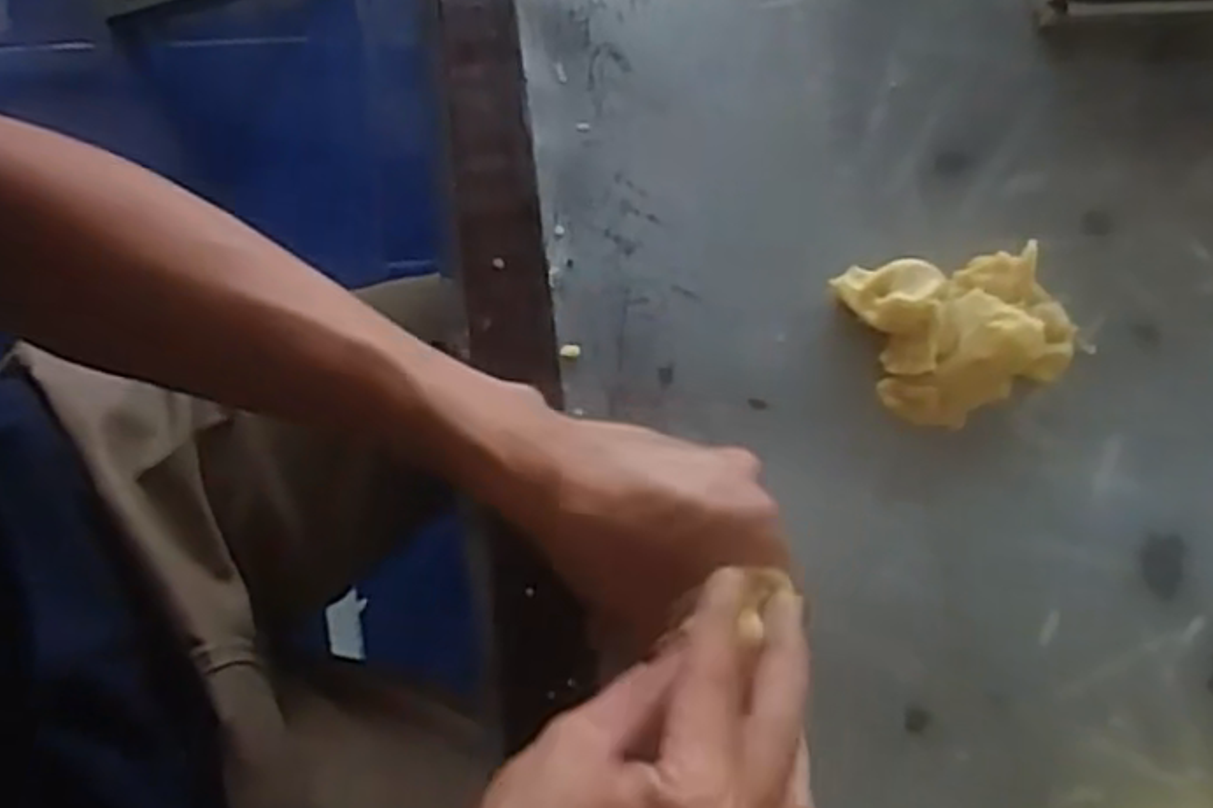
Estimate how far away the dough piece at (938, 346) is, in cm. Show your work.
Edge pixels: (878, 396), (1065, 308)
True size: about 9.0 cm
Apparent size = sqrt((1065 - 878)^2 + (396 - 308)^2) = 207 px
Focal length: about 1090 px
Depth = focal length * true size / apparent size = 1090 * 9.0 / 207 = 47.4 cm
